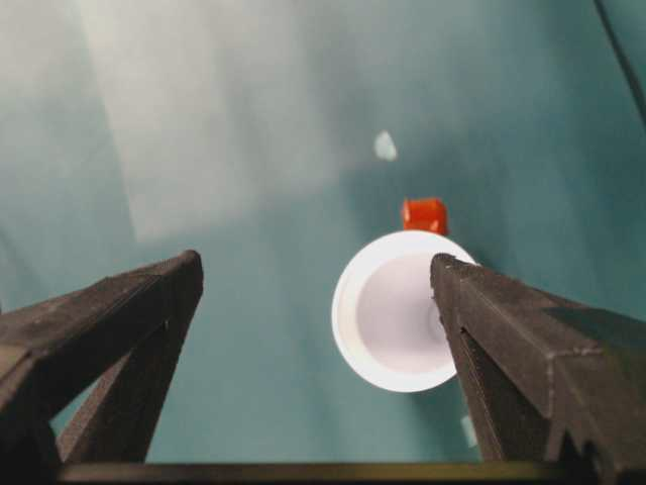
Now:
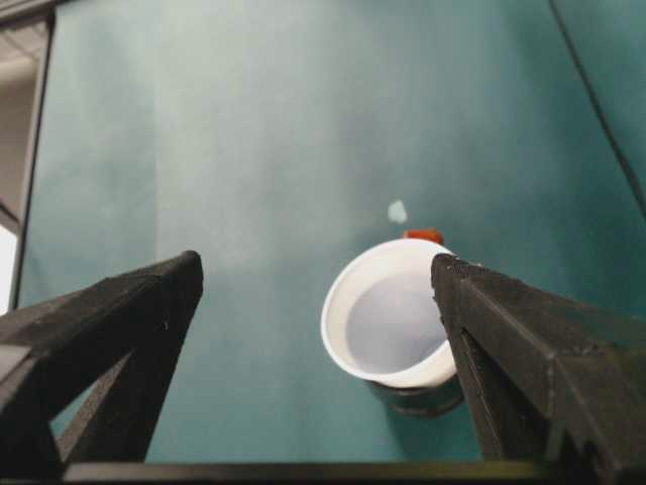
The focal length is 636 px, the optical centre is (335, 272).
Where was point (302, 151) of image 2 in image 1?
[269, 76]
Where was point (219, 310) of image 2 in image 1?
[212, 273]
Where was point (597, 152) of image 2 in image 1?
[600, 62]
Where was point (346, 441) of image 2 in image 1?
[363, 398]
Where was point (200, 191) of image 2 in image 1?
[162, 134]
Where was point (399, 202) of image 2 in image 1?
[386, 135]
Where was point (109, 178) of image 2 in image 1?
[53, 123]
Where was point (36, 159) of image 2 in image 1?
out of view
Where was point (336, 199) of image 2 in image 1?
[316, 136]
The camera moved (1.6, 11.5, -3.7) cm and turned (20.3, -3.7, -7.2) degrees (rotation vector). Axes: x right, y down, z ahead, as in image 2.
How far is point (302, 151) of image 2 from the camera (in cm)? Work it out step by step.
Match in image 1: (269, 76)
Lens distortion: small
Corrected for the turn = (269, 76) rotated by (-20.3, 3.7, 7.2) degrees = (323, 303)
Parallax in y = 303 - 151 = 152 px
Pixels from centre = 303 - 272 = 31 px
Depth = (focal length · move down - pixels from centre · move ahead) / parallax = (636 · 11.5 - 31 · (-3.7)) / 152 = (7314 - (-114.7)) / 152 = 7428.7 / 152 = 48.9 cm
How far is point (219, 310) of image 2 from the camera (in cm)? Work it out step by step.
Match in image 1: (212, 273)
Lens distortion: small
Corrected for the turn = (212, 273) rotated by (-20.3, 3.7, 7.2) degrees = (234, 492)
Parallax in y = 492 - 310 = 182 px
Pixels from centre = 492 - 272 = 220 px
Depth = (focal length · move down - pixels from centre · move ahead) / parallax = (636 · 11.5 - 220 · (-3.7)) / 182 = (7314 - (-814)) / 182 = 8128 / 182 = 44.7 cm
